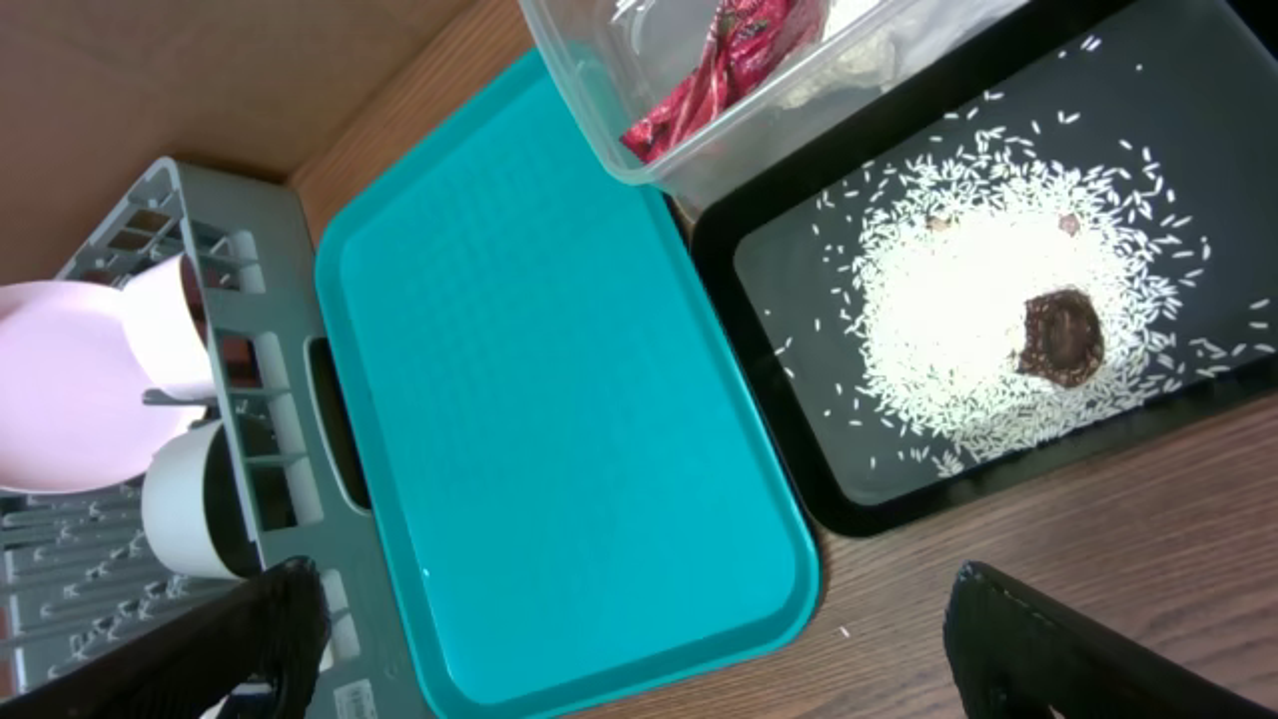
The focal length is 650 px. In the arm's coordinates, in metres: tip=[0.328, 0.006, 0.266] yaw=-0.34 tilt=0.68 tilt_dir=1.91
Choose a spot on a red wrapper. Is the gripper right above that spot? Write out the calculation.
Red wrapper: pixel (765, 32)
Where the gripper would land: (874, 464)
Gap right in the image ≈ -0.037 m
Gap up in the image ≈ 0.214 m
Image right, in the arm's axes = (cos(yaw), sin(yaw)) = (cos(-0.34), sin(-0.34)) = (0.943, -0.333)
Image up, in the arm's axes = (-sin(yaw), cos(yaw)) = (0.333, 0.943)
Move = gap right × image right + gap up × image up = -0.037 × (0.943, -0.333) + 0.214 × (0.333, 0.943) = (0.036, 0.214) m
Target = tip + move = (0.328, 0.006) + (0.036, 0.214) = (0.364, 0.220) m
Distance to move = √(0.036² + 0.214²) = 0.217 m
Lined up (within 0.02 m)? 0.217 ≥ 0.02, so no
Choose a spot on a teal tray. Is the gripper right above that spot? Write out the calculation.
Teal tray: pixel (602, 552)
Where the gripper would land: (874, 464)
Gap right in the image ≈ -0.164 m
Gap up in the image ≈ -0.061 m
Image right, in the arm's axes = (cos(yaw), sin(yaw)) = (cos(-0.34), sin(-0.34)) = (0.943, -0.333)
Image up, in the arm's axes = (-sin(yaw), cos(yaw)) = (0.333, 0.943)
Move = gap right × image right + gap up × image up = -0.164 × (0.943, -0.333) + (-0.061) × (0.333, 0.943) = (-0.175, -0.003) m
Target = tip + move = (0.328, 0.006) + (-0.175, -0.003) = (0.153, 0.003) m
Distance to move = √((-0.175)² + (-0.003)²) = 0.175 m
Lined up (within 0.02 m)? 0.175 ≥ 0.02, so no
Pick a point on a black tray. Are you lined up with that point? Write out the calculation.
Black tray: pixel (1191, 100)
Where the gripper would land: (874, 464)
Gap right in the image ≈ 0.137 m
Gap up in the image ≈ 0.164 m
Image right, in the arm's axes = (cos(yaw), sin(yaw)) = (cos(-0.34), sin(-0.34)) = (0.943, -0.333)
Image up, in the arm's axes = (-sin(yaw), cos(yaw)) = (0.333, 0.943)
Move = gap right × image right + gap up × image up = 0.137 × (0.943, -0.333) + 0.164 × (0.333, 0.943) = (0.184, 0.109) m
Target = tip + move = (0.328, 0.006) + (0.184, 0.109) = (0.512, 0.115) m
Distance to move = √(0.184² + 0.109²) = 0.214 m
Lined up (within 0.02 m)? 0.214 ≥ 0.02, so no
